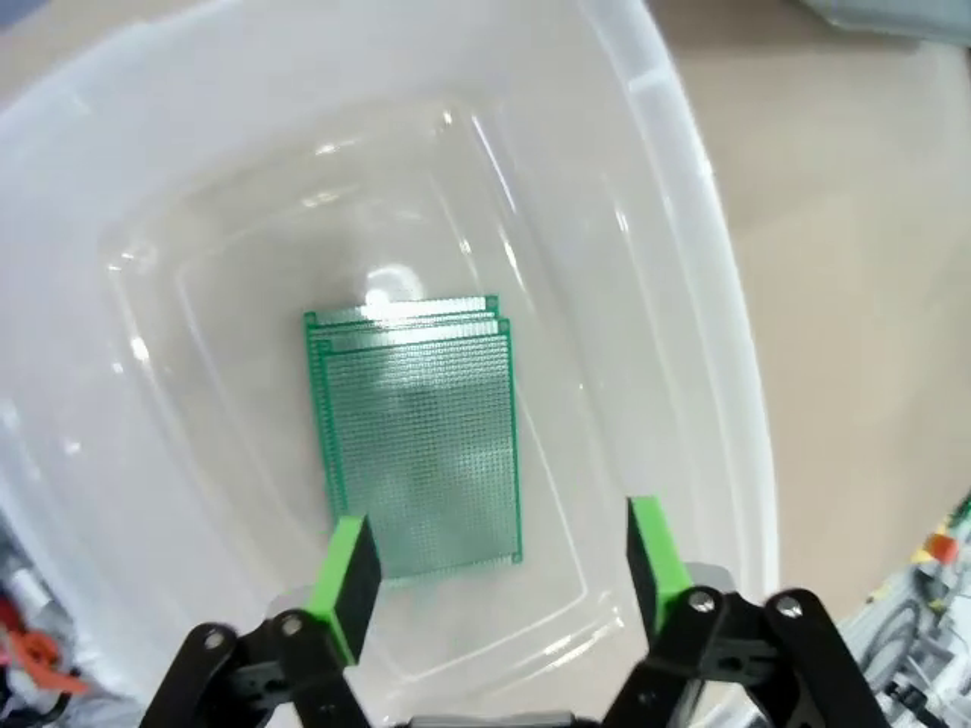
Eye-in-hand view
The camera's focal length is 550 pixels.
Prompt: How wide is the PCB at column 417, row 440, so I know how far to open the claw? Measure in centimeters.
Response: It's about 8.7 centimeters across.

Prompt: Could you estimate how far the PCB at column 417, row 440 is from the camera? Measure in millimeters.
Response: 236 millimeters.

